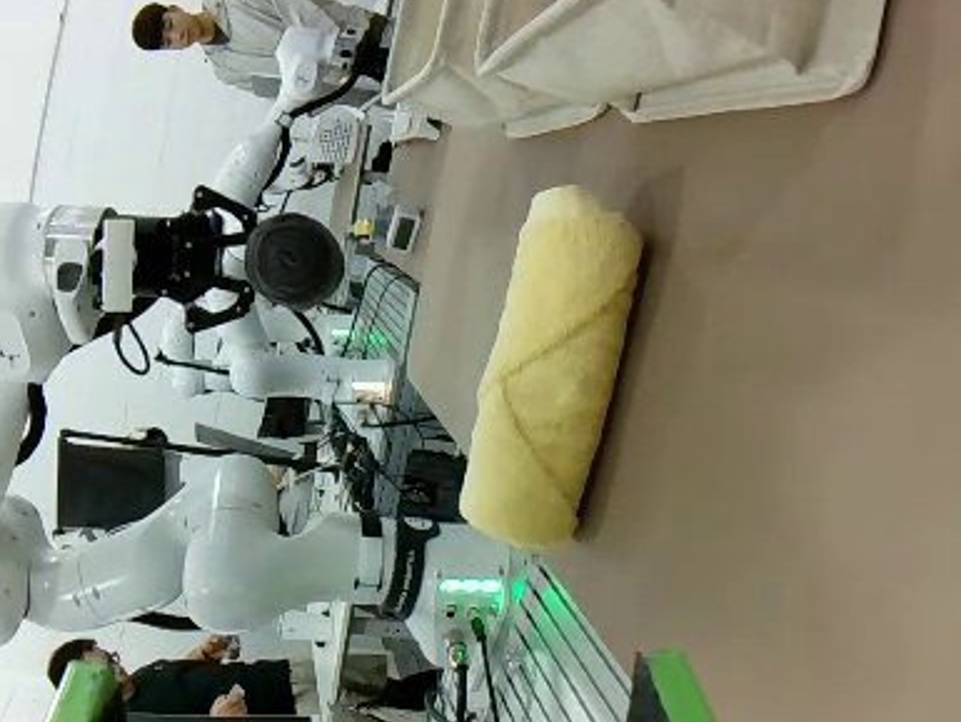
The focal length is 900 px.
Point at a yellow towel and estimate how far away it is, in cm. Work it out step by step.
Pixel: (555, 361)
Opposite edges: (508, 542), (594, 198)
Span in the image = sqrt((594 - 508)^2 + (542 - 198)^2) = 355 px
Physical span: about 22.7 cm
Distance from the camera = focal length * physical span / span in the image = 900 * 22.7 / 355 = 57.5 cm
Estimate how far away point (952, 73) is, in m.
0.281
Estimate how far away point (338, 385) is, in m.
2.411
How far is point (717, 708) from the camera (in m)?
0.389
